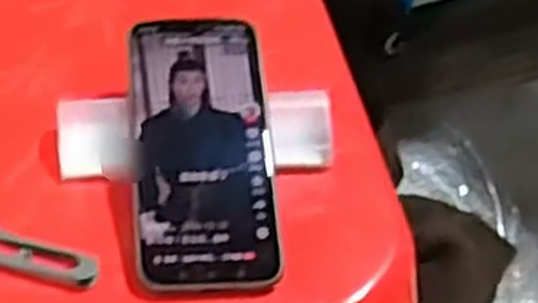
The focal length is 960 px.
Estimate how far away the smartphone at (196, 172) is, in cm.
51.4
